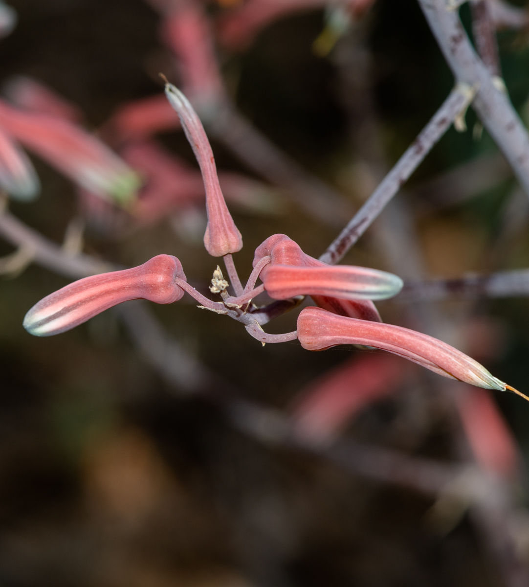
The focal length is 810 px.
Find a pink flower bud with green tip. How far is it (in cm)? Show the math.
Position in the image: (214, 198)
Opposite edges: (173, 85), (229, 253)
Size in the image = sqrt((229 - 173)^2 + (253 - 85)^2) = 177 px
Physical size ≈ 2.3 cm
Distance from the camera = focal length * physical size / size in the image = 810 * 2.3 / 177 = 10.5 cm
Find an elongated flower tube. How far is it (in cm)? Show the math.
Position in the image: (392, 342)
Opposite edges: (297, 319), (508, 388)
Size in the image = sqrt((508 - 297)^2 + (388 - 319)^2) = 222 px
Physical size ≈ 2.8 cm
Distance from the camera = focal length * physical size / size in the image = 810 * 2.8 / 222 = 10.2 cm
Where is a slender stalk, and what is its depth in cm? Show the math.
Position in the image: (399, 173)
Opposite edges: (328, 263), (467, 87)
Size in the image = sqrt((467 - 328)^2 + (263 - 87)^2) = 224 px
Physical size ≈ 3.4 cm
Distance from the camera = focal length * physical size / size in the image = 810 * 3.4 / 224 = 12.3 cm
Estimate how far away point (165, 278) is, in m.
0.107
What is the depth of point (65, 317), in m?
0.107
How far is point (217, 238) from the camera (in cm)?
11.0
